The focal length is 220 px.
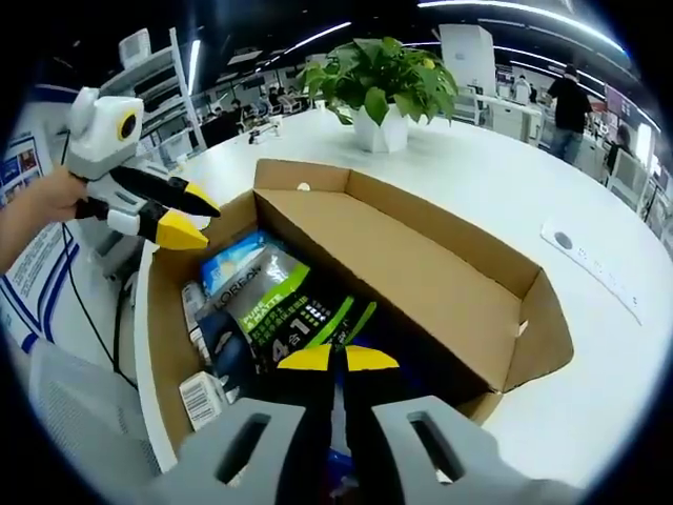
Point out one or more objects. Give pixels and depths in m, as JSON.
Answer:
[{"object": "packet", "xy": [233, 260], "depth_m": 0.246}, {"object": "shoe box", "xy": [421, 278], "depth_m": 0.148}, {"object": "small carton", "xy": [202, 398], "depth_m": 0.101}, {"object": "pouch", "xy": [289, 310], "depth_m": 0.153}, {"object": "table", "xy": [495, 179], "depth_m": 0.356}, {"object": "potted plant", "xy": [381, 91], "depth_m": 0.336}]

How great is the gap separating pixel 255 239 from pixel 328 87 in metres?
0.375

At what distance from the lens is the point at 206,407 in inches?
3.77

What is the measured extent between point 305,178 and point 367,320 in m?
0.225

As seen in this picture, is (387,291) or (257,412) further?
(387,291)

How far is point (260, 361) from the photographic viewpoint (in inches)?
5.21

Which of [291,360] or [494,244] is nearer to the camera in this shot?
[291,360]

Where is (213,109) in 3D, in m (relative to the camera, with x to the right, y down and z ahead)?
(-3.432, -3.873, 4.571)

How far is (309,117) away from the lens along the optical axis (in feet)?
3.831

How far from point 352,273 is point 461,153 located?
1.716 feet

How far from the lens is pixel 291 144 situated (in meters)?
0.709

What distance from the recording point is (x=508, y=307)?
14.1cm

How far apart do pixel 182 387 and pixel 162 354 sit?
0.105 feet

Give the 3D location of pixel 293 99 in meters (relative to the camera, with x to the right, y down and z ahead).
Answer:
(-1.090, -3.763, 4.586)

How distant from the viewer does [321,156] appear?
1.816ft

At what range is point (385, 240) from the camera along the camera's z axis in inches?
7.79

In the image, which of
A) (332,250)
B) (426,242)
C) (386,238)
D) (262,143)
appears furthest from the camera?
(262,143)

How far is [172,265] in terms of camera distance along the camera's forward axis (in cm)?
21.6
